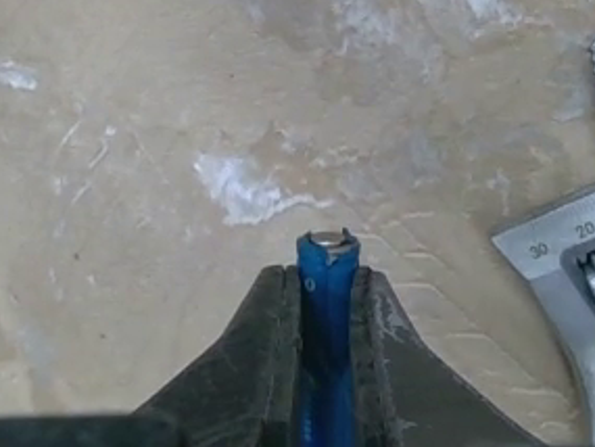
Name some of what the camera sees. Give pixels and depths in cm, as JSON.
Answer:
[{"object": "battery", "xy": [322, 341], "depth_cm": 11.3}]

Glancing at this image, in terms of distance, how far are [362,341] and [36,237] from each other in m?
0.144

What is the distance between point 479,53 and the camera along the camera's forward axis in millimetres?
197

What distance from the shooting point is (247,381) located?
96mm

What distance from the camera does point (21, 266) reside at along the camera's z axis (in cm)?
23.5

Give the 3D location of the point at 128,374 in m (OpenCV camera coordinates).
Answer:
(-0.041, 0.037, 0.231)

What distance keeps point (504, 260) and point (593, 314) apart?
2.4 cm

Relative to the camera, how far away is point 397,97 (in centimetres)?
20.3

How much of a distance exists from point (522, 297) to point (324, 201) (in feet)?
0.163

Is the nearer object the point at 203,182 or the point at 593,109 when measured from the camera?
the point at 593,109

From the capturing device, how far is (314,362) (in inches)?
4.20

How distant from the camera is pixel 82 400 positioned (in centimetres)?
23.5

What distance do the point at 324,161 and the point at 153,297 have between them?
5.5 centimetres

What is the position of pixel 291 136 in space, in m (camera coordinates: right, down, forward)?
(-0.001, -0.020, 0.211)

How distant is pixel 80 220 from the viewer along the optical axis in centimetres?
22.9

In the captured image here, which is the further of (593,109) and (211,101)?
(211,101)

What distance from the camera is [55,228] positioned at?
23.1cm
